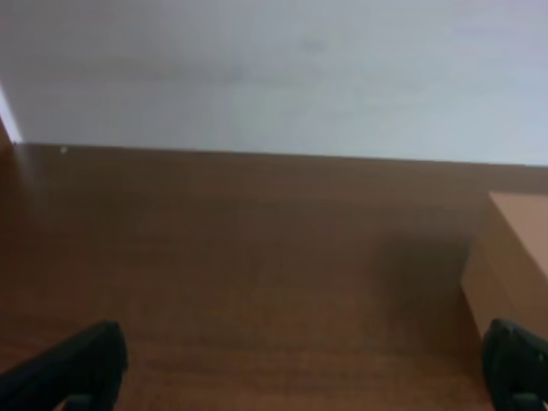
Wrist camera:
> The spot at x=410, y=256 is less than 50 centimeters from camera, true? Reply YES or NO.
YES
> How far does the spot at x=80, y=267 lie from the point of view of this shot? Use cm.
39.0 centimeters
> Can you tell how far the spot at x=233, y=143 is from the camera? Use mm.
634 millimeters
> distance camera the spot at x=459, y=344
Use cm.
28.4 centimeters
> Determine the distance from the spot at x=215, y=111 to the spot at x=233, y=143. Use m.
0.060 meters
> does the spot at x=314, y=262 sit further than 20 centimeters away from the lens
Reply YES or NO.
YES
